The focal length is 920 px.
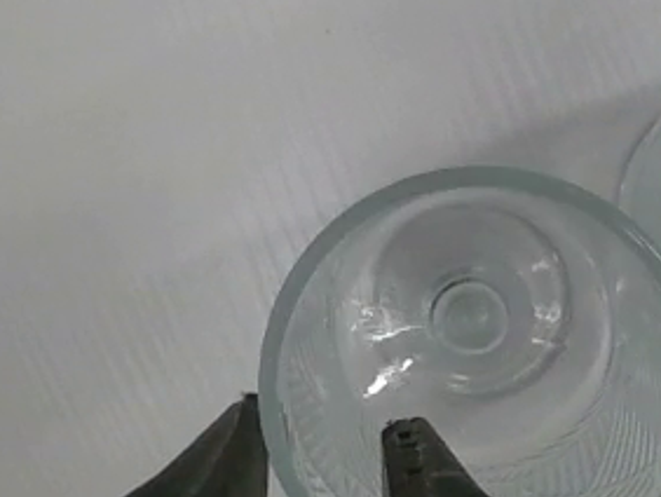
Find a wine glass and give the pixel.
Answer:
(484, 369)

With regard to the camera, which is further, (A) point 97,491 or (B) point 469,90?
(A) point 97,491

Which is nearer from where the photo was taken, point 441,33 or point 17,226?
point 441,33

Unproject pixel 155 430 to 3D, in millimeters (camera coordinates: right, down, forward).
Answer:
(-50, 52, 262)

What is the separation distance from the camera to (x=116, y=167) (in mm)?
257

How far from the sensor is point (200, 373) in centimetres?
25.9

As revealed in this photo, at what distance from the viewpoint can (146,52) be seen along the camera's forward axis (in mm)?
253

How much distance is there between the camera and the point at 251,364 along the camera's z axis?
0.26 metres

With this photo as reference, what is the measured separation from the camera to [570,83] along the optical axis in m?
0.24

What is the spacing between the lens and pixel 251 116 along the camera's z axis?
0.25m

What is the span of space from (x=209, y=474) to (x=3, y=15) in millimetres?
189

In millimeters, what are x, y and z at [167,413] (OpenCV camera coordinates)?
(-46, 47, 261)

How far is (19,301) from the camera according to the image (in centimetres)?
26.5

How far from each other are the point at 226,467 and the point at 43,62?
174 millimetres

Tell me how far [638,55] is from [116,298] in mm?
155

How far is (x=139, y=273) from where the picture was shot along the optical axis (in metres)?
0.26

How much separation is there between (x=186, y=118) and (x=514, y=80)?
8.8 cm
